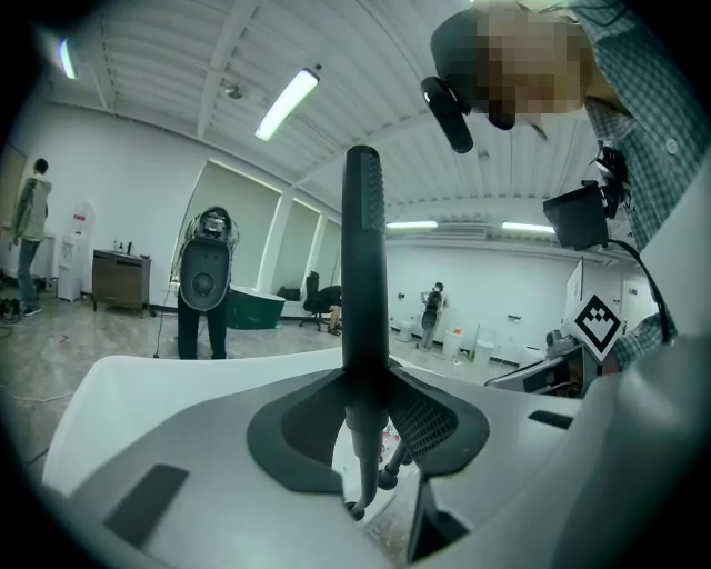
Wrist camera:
### How far away does the point at (394, 293) sit from the point where this was shot?
[A] 4.63 m
[B] 3.10 m
A

### Checking: how far is the point at (396, 201) from my camera right now?
[A] 6.72 m
[B] 9.78 m
[C] 4.62 m
[D] 3.17 m
D

### Which is closer: the point at (436, 330), the point at (238, 296)?
[A] the point at (238, 296)
[B] the point at (436, 330)
A

### Assess if the point at (244, 327) is at a larger distance from the camera than the point at (409, 243).
[A] Yes
[B] No
B

### What depth does the camera see the point at (272, 277) at?
[A] 3.06 m
[B] 2.08 m
A

